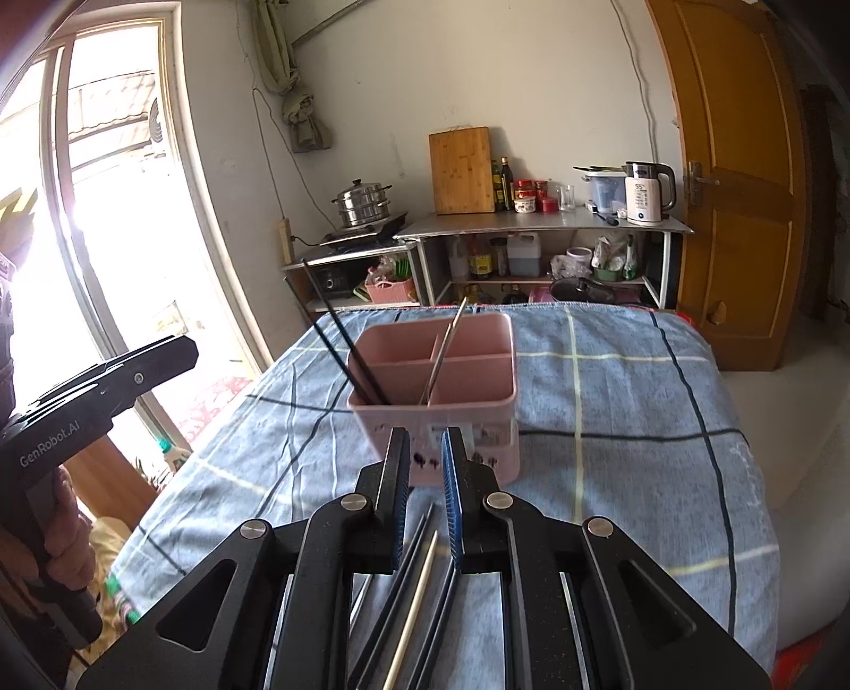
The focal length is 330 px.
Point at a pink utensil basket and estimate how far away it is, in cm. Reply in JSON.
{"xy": [397, 367], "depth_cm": 30.3}
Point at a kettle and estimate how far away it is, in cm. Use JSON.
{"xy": [644, 207], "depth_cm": 87.6}
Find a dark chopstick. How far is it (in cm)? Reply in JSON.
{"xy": [355, 353], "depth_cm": 30.1}
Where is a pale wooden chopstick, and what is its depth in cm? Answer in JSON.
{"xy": [432, 549], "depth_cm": 25.5}
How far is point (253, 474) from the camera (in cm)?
37.1
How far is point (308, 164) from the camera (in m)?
1.558
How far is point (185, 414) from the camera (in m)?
1.764
